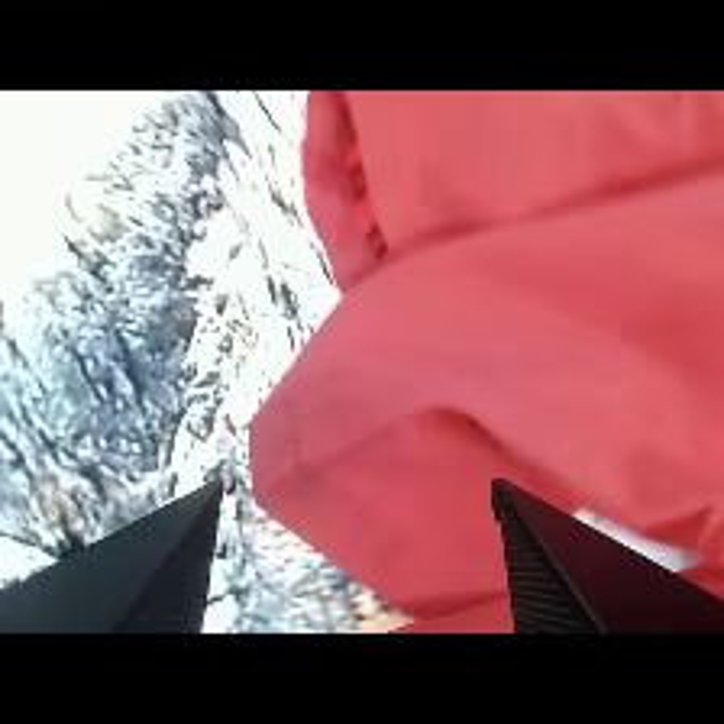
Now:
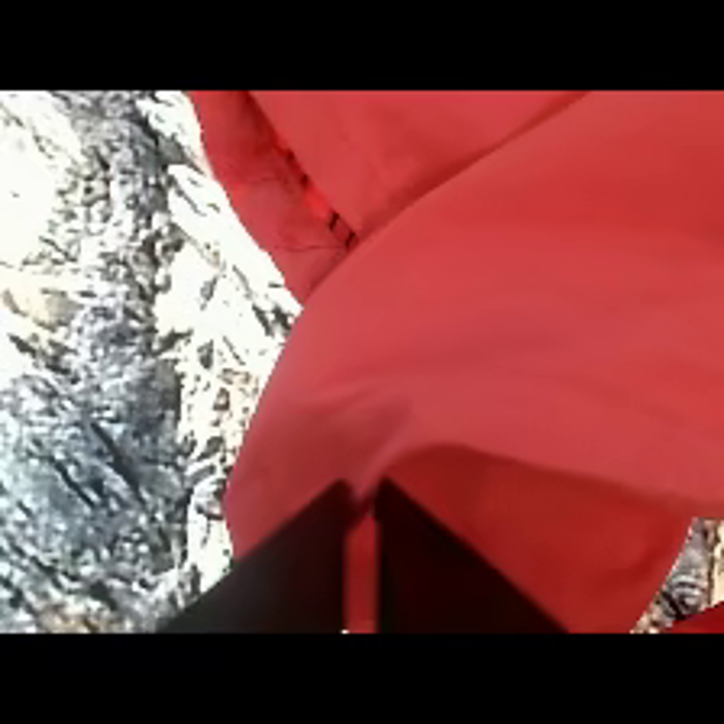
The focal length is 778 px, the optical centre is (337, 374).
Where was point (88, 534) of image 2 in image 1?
[92, 423]
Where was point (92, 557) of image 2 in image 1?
[90, 443]
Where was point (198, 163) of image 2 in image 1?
[249, 146]
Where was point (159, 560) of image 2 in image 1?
[147, 461]
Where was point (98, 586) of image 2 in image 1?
[90, 469]
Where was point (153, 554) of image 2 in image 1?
[143, 454]
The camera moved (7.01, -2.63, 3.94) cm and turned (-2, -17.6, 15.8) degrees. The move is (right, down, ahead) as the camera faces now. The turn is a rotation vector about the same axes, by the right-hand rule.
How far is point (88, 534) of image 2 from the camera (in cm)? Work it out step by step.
Same point in image 1: (92, 423)
Lens distortion: small
Without the rotation = (92, 423) rotated by (2, 17.6, -15.8) degrees = (354, 424)
Shift in x = 354 - 88 = 266 px
Pixels from centre = 354 - 337 = 17 px
Depth = (focal length * move right - pixels from centre * move ahead) / shift = (778 * 7.01 - 17 * 3.94) / 266 = (5453.78 - 66.98) / 266 = 5386.8 / 266 = 20.3 cm
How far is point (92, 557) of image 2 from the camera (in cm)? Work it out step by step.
Same point in image 1: (90, 443)
Lens distortion: small
Without the rotation = (90, 443) rotated by (2, 17.6, -15.8) degrees = (357, 443)
Shift in x = 357 - 92 = 265 px
Pixels from centre = 357 - 337 = 20 px
Depth = (focal length * move right - pixels from centre * move ahead) / shift = (778 * 7.01 - 20 * 3.94) / 265 = (5453.78 - 78.8) / 265 = 5374.98 / 265 = 20.3 cm
